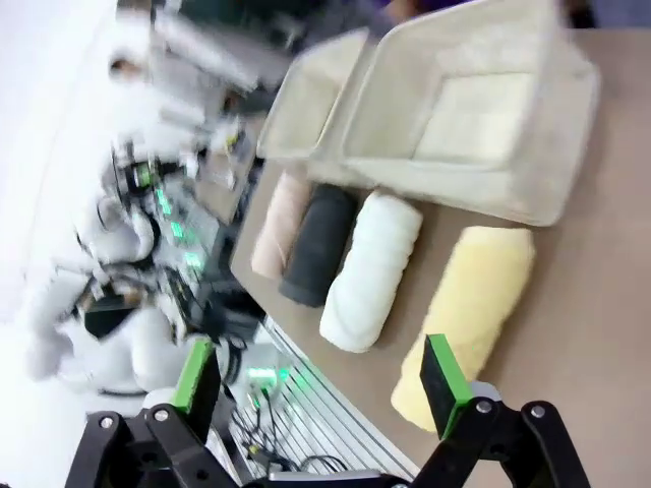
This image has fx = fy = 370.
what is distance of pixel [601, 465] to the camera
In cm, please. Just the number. 22.8
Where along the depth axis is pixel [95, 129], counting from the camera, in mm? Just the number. 4068
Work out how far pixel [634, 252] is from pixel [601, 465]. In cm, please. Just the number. 19.9
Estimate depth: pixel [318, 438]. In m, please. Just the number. 0.785
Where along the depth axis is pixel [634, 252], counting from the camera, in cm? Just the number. 26.1
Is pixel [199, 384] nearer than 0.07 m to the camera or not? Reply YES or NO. NO
